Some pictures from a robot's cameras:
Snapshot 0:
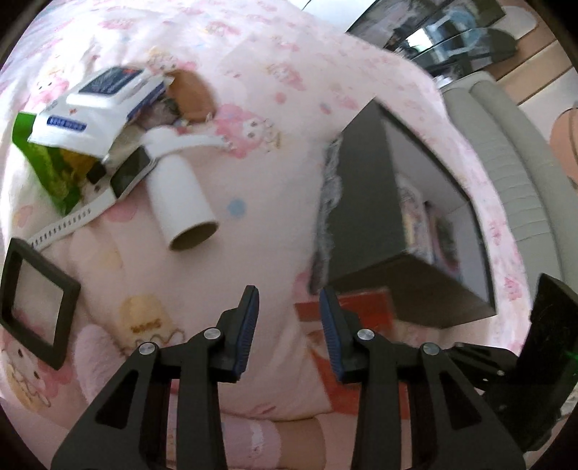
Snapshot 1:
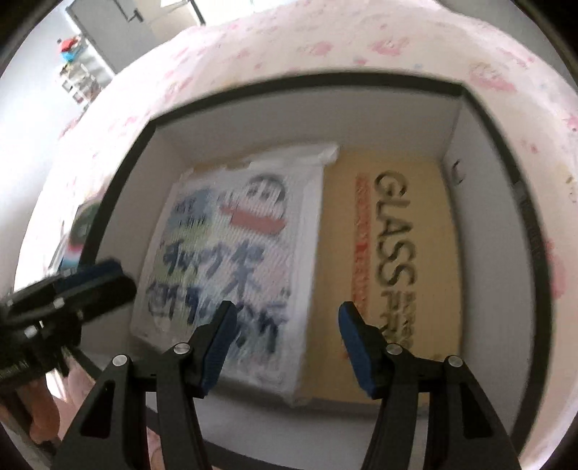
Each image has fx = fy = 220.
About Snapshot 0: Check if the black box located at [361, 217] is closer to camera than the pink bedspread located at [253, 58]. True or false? true
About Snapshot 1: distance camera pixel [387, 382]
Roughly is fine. ~0.06m
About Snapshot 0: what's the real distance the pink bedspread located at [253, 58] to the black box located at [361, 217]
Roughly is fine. ~0.33m
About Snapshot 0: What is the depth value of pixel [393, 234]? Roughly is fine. ~0.14m
